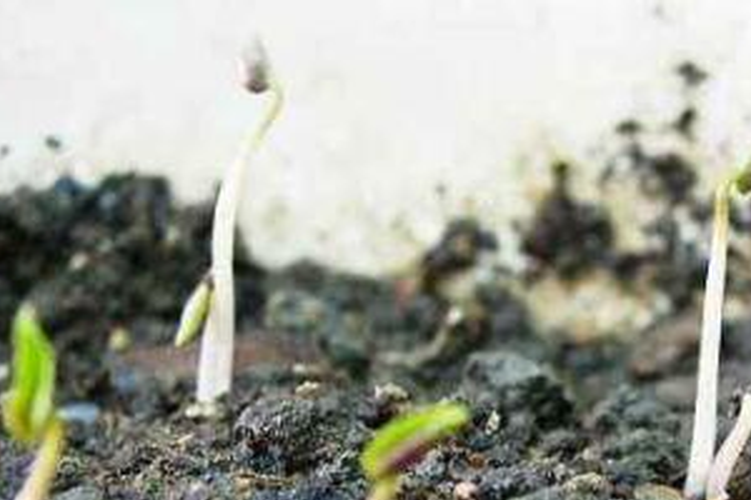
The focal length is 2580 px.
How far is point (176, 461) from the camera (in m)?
0.258
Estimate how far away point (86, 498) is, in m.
0.243
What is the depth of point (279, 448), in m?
0.257
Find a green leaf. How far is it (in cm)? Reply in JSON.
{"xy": [31, 378], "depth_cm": 19.6}
